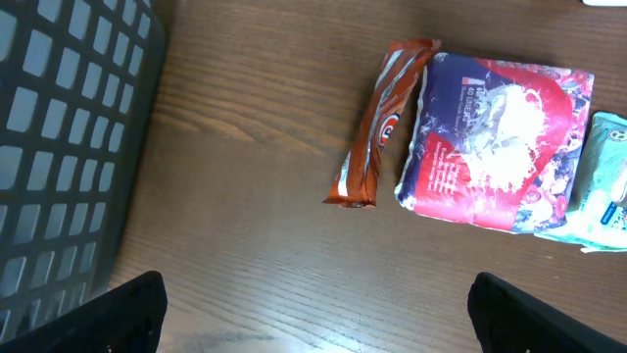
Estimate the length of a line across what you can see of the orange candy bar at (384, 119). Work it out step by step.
Physical size: about 17.2 cm
Edges: (347, 207), (419, 39)
Size in the image = sqrt((419 - 347)^2 + (207 - 39)^2) = 183 px
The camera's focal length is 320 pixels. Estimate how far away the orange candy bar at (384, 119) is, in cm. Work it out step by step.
Distance = focal length * physical size / size in the image = 320 * 17.2 / 183 = 30.1 cm
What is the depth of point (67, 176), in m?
0.239
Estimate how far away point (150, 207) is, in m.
0.336
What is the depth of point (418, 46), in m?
0.288
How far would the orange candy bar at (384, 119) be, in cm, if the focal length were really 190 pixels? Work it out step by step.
Distance = focal length * physical size / size in the image = 190 * 17.2 / 183 = 17.9 cm
